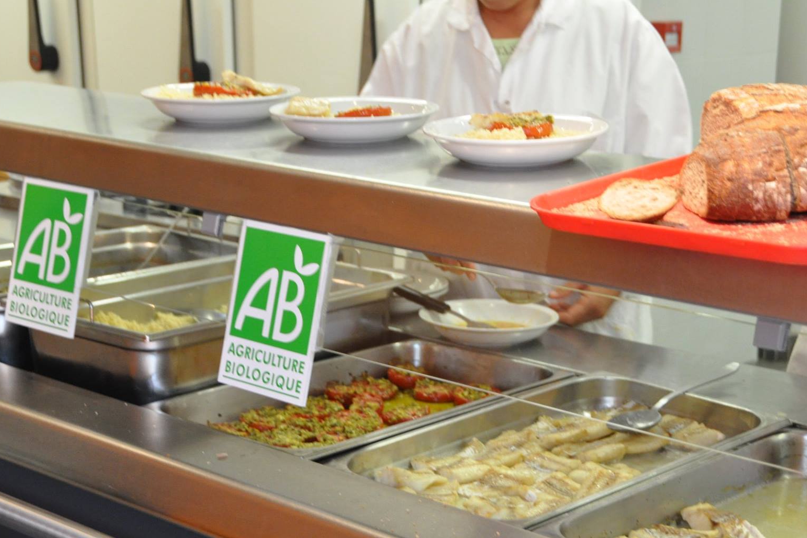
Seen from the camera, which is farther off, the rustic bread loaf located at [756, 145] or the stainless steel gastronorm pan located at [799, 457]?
The stainless steel gastronorm pan.
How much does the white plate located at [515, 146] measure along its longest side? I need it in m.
0.20 m end to end.
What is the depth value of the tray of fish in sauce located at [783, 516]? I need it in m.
It's 2.11 m away.
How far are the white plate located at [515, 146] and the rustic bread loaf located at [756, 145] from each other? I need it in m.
roughly 0.36 m
